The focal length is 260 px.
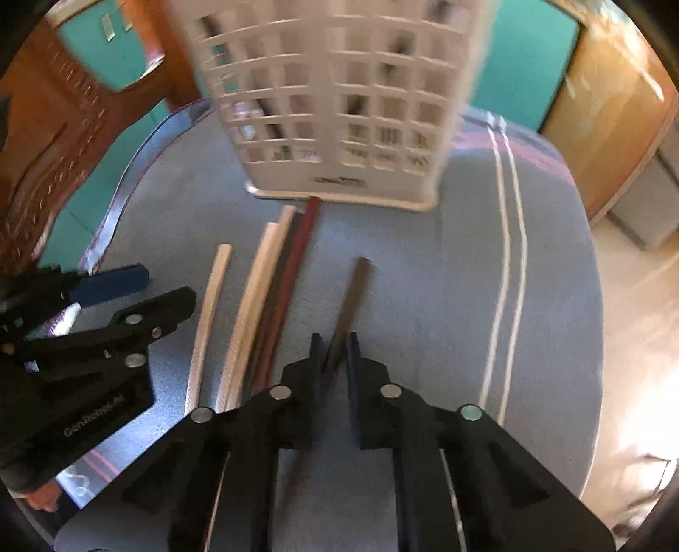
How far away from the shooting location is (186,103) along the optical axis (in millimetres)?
210

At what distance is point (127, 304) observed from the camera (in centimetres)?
14.9

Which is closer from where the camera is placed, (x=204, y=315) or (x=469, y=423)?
(x=469, y=423)

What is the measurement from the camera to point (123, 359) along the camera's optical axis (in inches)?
2.43

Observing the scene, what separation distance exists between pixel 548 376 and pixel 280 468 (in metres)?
0.166

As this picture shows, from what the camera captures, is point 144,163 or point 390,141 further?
point 144,163

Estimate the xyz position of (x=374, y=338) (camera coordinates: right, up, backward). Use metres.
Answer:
(0.021, -0.034, -0.138)

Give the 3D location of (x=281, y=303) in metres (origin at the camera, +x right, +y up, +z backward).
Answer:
(-0.032, -0.016, -0.149)

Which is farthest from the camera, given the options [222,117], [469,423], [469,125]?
[469,125]

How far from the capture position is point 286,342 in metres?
0.140

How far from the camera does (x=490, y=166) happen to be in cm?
17.6

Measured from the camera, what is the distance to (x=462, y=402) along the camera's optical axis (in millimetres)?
117

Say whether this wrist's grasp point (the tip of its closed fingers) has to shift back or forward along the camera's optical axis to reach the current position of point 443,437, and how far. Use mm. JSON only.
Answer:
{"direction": "back", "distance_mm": 61}

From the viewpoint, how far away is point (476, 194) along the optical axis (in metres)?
0.170

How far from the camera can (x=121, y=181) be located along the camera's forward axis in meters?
0.193

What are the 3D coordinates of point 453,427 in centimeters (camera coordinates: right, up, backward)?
(3.8, -4.9, -6.8)

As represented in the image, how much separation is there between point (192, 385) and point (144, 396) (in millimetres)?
74

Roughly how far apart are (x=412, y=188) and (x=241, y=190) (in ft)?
0.424

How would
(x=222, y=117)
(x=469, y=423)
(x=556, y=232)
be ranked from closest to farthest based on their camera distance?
(x=469, y=423), (x=222, y=117), (x=556, y=232)

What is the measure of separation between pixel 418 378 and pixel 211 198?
19.4 centimetres

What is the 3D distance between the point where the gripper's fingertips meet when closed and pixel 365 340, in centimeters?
1.7

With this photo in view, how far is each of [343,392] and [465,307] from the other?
0.280ft

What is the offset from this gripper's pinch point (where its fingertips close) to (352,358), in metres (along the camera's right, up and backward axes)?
(0.006, 0.002, 0.023)

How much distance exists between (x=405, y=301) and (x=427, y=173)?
0.254 ft

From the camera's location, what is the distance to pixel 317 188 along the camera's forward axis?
17.3 cm

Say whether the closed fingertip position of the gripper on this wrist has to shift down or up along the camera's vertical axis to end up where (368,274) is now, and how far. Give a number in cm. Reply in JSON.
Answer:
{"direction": "up", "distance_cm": 3.7}

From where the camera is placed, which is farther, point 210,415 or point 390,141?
point 390,141
